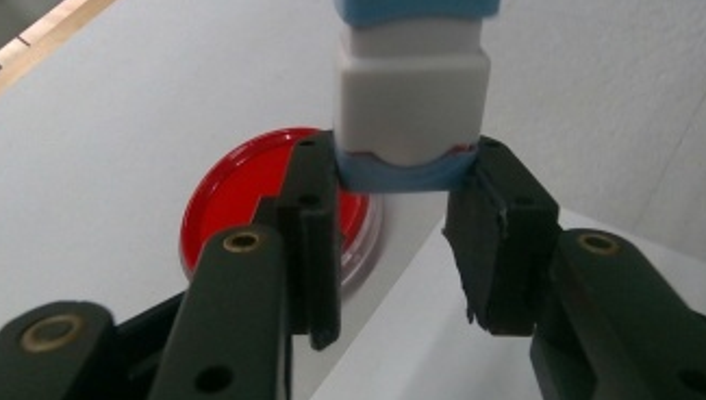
From the viewpoint of this photo, the white paper sheet at (x=424, y=390) is 5.4 inches away.
The camera sees the small blue-and-white block at (x=413, y=96) at a depth of 3.0 inches.
The range from the camera to point (x=14, y=281) is 8.7 inches.
Ranking point (x=309, y=57) and point (x=452, y=125) by depth, the farther comes out as point (x=309, y=57).
Out of point (x=48, y=283) and point (x=385, y=205), closest to the camera is point (x=385, y=205).
The camera is separated from point (x=287, y=105) by 9.2 inches.
